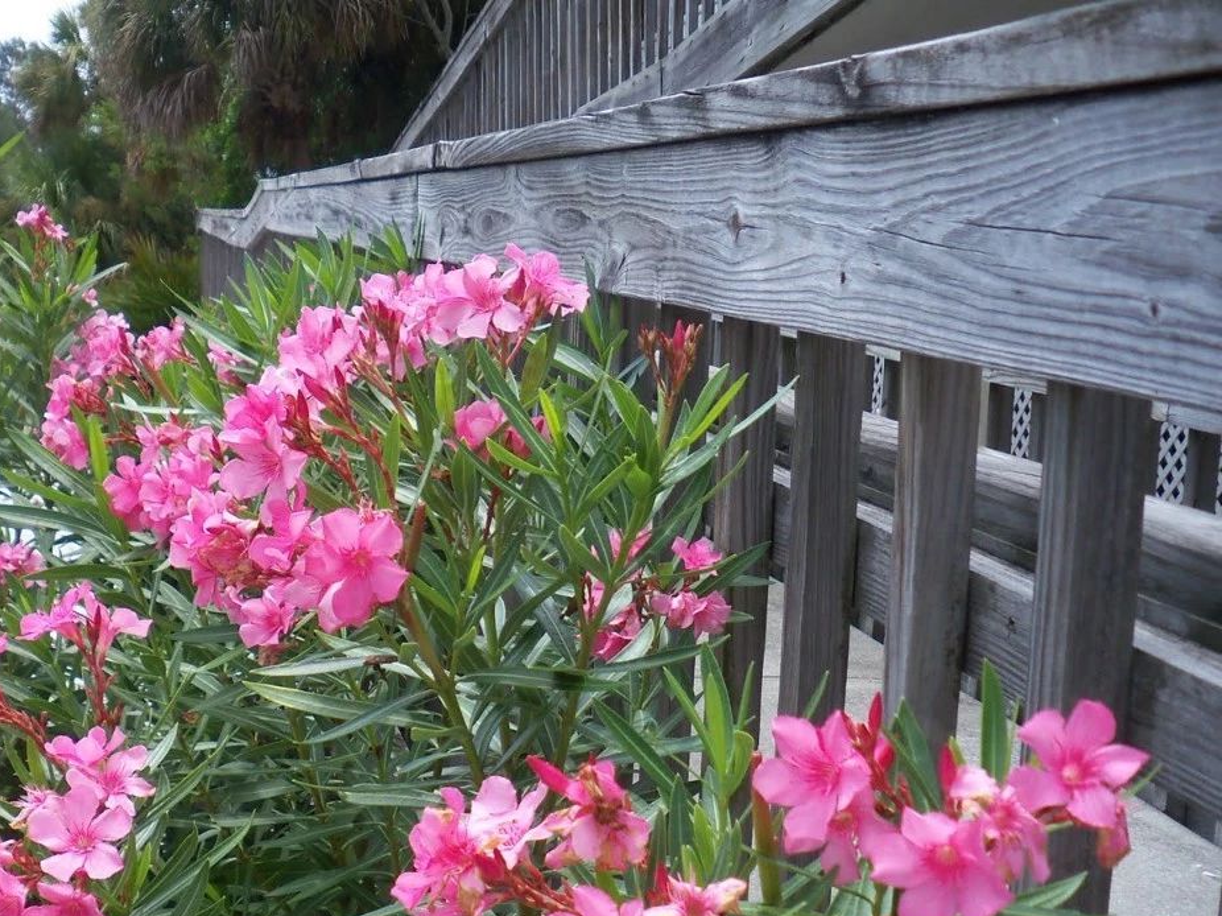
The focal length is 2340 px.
What's the depth to the pink flower cluster @ <969, 818>? 94.2 cm
How far apart are the plant stem @ <441, 681> and the pink flower cluster @ <969, 818> in real space, point to point? 43.9 cm
